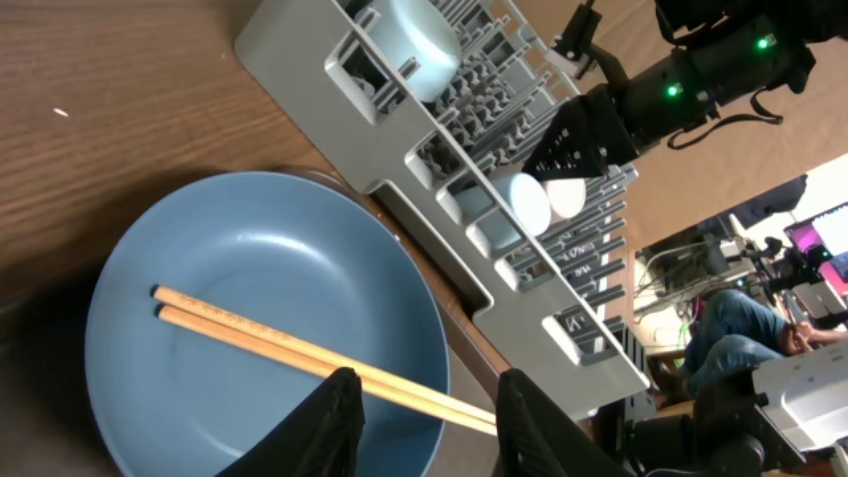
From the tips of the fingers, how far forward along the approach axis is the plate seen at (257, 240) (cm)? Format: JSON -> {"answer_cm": 17.8}
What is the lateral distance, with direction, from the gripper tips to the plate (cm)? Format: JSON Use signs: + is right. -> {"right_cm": -10.9}
